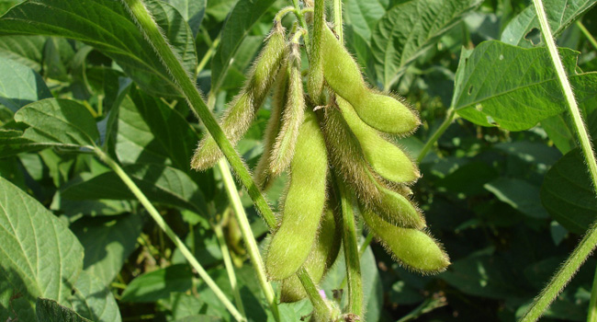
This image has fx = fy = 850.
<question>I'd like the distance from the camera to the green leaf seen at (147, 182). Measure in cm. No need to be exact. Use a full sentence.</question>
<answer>Measured from the camera, the green leaf seen at (147, 182) is 35 cm away.</answer>
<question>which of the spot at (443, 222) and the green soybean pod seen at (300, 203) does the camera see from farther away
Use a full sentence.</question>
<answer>Comparing the spot at (443, 222) with the green soybean pod seen at (300, 203), the object at greater depth is the spot at (443, 222).</answer>
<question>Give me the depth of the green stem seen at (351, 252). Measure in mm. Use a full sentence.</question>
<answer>The camera is separated from the green stem seen at (351, 252) by 265 mm.</answer>
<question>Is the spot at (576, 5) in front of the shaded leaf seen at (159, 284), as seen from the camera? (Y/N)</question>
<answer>Y.</answer>
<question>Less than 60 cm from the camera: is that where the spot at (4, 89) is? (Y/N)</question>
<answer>Y.</answer>
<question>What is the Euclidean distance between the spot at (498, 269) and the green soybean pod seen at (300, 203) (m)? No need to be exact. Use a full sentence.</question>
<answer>The Euclidean distance from the spot at (498, 269) to the green soybean pod seen at (300, 203) measures 0.22 m.</answer>
